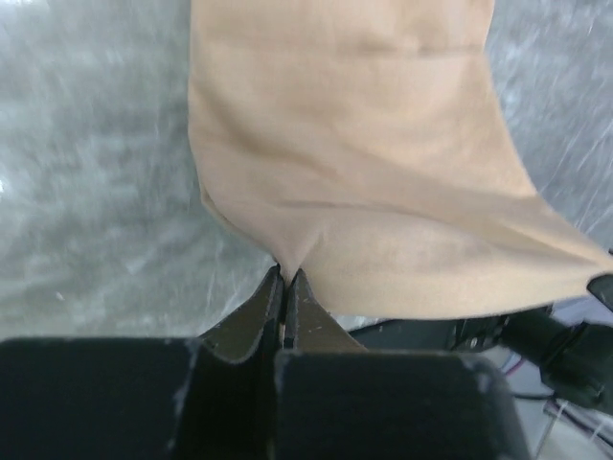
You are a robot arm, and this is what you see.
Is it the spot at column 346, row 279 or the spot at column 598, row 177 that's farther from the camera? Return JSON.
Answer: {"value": "spot at column 598, row 177"}
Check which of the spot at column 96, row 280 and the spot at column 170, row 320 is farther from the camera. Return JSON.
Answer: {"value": "spot at column 170, row 320"}
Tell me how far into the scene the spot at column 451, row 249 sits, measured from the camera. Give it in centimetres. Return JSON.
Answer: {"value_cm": 20.8}
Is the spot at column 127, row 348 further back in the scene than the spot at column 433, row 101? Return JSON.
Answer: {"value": false}
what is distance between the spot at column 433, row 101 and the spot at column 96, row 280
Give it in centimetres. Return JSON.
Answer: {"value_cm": 25.9}
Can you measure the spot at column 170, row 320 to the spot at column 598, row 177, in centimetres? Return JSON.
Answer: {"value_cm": 54.1}
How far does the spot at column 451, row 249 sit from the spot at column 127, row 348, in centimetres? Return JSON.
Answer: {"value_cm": 19.9}
